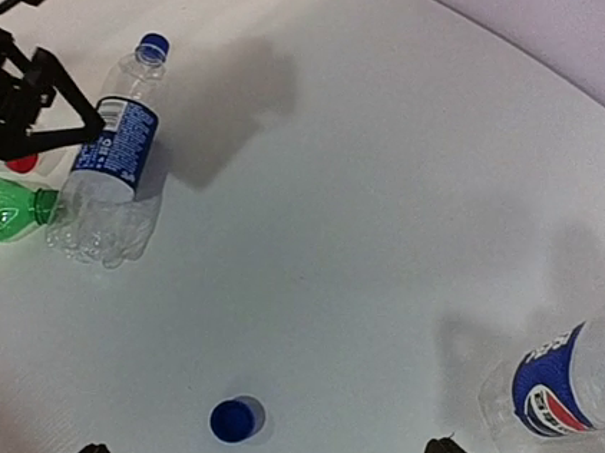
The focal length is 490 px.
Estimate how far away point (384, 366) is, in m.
0.34
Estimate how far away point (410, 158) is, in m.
0.41
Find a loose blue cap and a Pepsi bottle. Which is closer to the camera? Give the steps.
Loose blue cap: at (235, 419), depth ≈ 32.1 cm
Pepsi bottle: at (597, 383), depth ≈ 17.5 cm
Depths: 17.5 < 32.1
Closer to the camera: Pepsi bottle
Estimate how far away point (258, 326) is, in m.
0.36
